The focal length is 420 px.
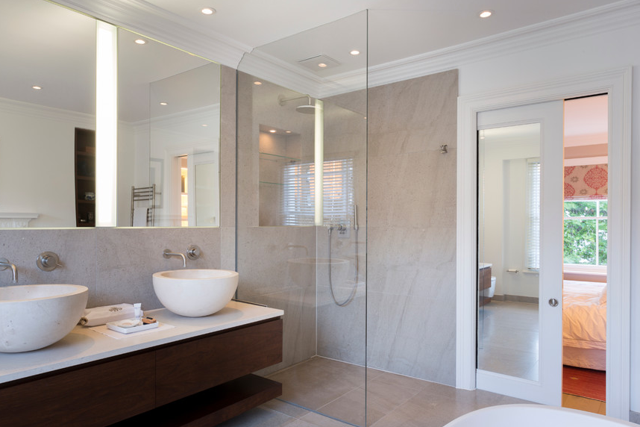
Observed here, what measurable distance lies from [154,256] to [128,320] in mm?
555

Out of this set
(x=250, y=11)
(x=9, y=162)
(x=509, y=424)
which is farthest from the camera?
(x=250, y=11)

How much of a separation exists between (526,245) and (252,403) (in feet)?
7.37

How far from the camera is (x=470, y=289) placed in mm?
3264

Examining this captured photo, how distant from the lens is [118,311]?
89.5 inches

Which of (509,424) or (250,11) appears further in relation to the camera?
(250,11)

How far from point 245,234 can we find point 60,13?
1.74 m

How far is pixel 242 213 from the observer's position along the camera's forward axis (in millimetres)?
3165

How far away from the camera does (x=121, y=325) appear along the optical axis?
2100mm

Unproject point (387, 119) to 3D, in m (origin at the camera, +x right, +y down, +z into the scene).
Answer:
(0.59, -0.82, 3.73)

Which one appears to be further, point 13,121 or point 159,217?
point 159,217

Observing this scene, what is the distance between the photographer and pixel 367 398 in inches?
121

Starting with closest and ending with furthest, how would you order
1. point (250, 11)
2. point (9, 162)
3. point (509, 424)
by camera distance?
point (509, 424) < point (9, 162) < point (250, 11)

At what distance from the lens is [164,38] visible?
2784mm

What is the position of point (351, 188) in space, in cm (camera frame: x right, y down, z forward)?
(21, -16, 275)

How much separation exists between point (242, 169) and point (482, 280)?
2.04 metres

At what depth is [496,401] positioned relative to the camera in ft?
10.0

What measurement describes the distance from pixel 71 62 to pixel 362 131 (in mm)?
1713

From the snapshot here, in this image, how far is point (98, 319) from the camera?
2173 mm

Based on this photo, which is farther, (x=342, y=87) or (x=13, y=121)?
(x=342, y=87)

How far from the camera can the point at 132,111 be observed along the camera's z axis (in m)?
2.59

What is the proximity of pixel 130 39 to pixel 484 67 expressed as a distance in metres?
2.52

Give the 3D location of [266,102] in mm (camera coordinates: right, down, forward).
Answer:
(-389, -802, 3055)
